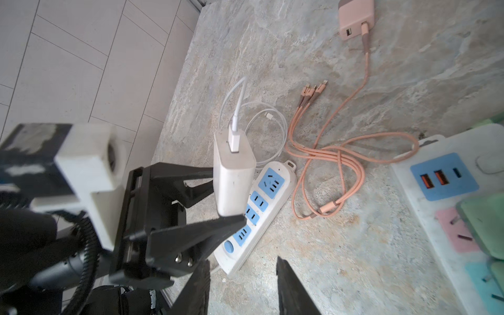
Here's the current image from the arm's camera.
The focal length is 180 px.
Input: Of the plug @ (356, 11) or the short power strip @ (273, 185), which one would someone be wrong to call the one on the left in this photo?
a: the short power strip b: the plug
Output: b
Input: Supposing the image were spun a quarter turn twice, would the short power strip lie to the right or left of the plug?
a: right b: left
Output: a
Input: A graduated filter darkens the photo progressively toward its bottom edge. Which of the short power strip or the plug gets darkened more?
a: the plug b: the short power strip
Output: b
